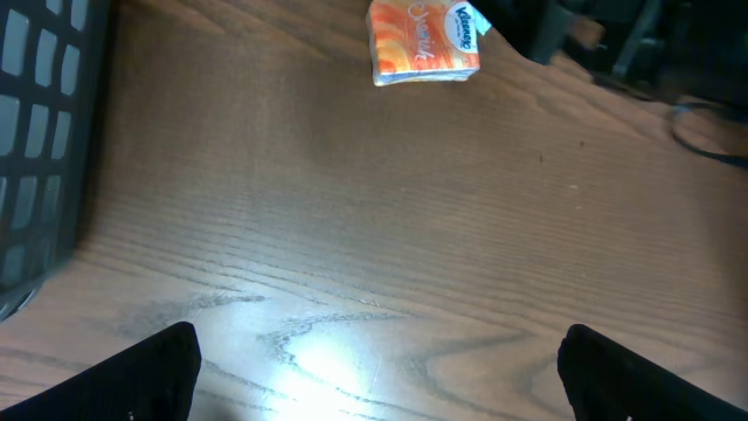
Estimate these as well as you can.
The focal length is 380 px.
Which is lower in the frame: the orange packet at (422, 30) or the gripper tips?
The gripper tips are lower in the frame.
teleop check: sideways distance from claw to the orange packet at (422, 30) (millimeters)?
About 31mm right, I think.
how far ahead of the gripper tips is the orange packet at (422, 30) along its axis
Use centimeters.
20.6cm or so.
